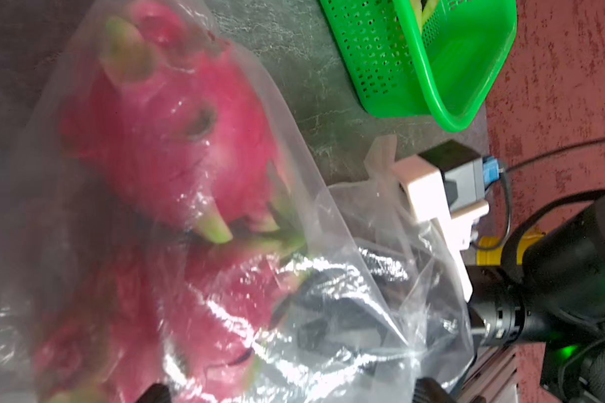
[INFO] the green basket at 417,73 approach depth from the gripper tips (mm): 240
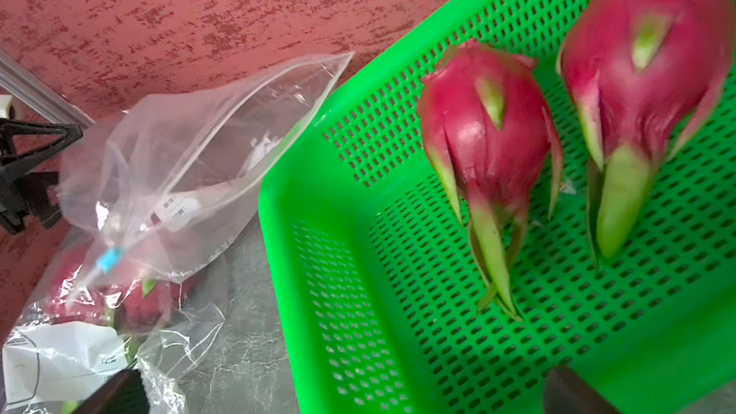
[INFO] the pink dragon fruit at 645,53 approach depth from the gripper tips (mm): 163
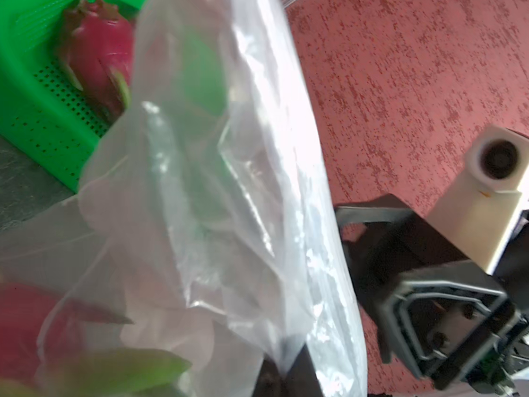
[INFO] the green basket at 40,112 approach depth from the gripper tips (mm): 185
